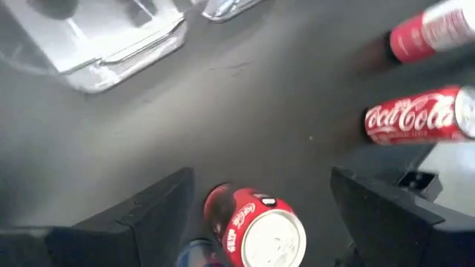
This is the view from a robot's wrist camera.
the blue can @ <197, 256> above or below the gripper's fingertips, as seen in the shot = below
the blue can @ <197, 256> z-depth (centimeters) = 27.4
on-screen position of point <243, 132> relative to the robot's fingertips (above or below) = above
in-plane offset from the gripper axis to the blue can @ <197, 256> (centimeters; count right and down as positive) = (-5.9, 16.7)
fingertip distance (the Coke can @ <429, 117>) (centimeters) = 27.4
